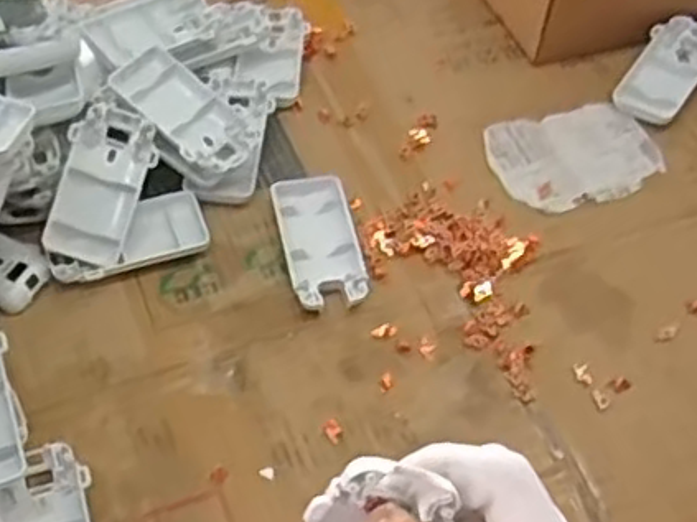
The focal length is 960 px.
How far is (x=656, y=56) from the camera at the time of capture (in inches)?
27.53

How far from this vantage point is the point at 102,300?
0.558 meters

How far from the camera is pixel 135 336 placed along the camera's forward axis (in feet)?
1.797

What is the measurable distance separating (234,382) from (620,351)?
0.738 ft

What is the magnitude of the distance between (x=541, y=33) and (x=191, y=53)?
9.63 inches

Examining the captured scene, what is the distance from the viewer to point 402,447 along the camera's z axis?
0.518 meters

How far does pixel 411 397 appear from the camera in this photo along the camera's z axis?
1.762 feet

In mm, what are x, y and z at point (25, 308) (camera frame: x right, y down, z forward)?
(-186, 28, 549)

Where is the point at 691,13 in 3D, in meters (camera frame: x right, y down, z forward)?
(0.250, -0.180, 0.718)

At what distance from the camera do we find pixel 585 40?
691 millimetres

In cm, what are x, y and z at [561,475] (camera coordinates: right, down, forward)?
(11.4, 11.5, 51.6)

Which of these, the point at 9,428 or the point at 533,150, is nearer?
the point at 9,428

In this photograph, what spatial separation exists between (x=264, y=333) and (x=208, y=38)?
22.1 centimetres

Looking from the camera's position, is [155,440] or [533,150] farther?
[533,150]

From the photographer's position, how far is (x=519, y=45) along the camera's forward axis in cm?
71.0

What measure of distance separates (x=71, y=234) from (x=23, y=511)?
0.164 metres

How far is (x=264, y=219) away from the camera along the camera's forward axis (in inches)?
23.71

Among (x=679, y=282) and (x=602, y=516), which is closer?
(x=602, y=516)

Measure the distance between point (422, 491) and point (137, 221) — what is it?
0.311 meters

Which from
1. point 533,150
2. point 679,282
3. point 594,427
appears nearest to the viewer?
point 594,427

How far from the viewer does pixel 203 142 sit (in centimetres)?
59.4

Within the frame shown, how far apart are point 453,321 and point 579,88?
0.225 metres

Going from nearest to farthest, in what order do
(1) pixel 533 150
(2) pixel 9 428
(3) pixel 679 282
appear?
(2) pixel 9 428, (3) pixel 679 282, (1) pixel 533 150
